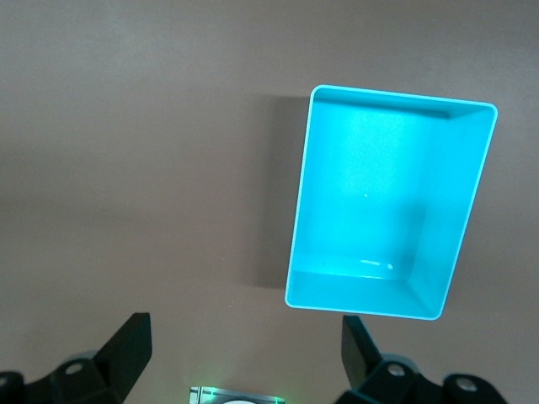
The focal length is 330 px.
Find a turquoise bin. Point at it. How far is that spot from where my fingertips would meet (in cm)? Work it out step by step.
Where the fingertips would meet: pixel (250, 321), depth ≈ 16.4 cm
Turquoise bin: pixel (393, 160), depth ≈ 53.1 cm
Forward = object depth - fingertip depth = 53.1 - 16.4 = 36.7 cm
Right of the fingertips ≈ 21.0 cm
Down from the fingertips ≈ -13.0 cm
Distance = √(forward² + right² + down²) = √(36.7² + 21.0² + (-13.0)²) = 44.2 cm
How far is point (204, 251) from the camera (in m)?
0.582
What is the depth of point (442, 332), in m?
0.619
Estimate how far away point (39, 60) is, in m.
0.499
